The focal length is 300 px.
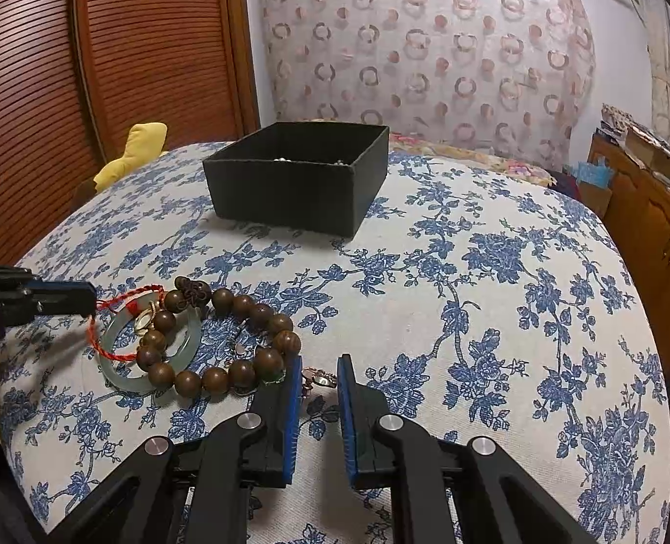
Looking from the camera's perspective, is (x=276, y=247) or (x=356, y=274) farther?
(x=276, y=247)

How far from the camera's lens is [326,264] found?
20.1 centimetres

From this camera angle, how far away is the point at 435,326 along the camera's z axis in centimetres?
15.9

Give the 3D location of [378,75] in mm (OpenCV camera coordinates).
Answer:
(310, -1341, 1721)

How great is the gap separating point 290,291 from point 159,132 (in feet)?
2.302

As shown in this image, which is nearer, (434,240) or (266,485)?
(266,485)

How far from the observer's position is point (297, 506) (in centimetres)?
9.1

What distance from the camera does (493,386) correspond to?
128 millimetres

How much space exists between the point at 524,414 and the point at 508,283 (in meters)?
0.095

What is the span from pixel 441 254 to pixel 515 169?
3.930ft

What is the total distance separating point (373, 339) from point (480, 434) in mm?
74

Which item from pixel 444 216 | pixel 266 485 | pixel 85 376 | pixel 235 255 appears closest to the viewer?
pixel 266 485

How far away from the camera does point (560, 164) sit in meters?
1.533

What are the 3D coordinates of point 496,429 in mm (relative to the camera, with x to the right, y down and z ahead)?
(76, 71, 110)

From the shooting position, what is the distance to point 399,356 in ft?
0.477

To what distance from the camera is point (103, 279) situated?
199 millimetres

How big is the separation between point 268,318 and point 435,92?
2.071m

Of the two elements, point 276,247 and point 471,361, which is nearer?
point 471,361

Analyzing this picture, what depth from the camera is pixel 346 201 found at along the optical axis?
202mm

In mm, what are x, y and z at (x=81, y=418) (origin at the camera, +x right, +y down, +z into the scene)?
(-143, 81, 109)

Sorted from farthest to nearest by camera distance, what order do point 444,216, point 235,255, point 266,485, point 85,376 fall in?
point 444,216, point 235,255, point 85,376, point 266,485

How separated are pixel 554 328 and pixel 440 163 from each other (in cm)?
25.7

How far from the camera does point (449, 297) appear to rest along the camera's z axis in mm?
175
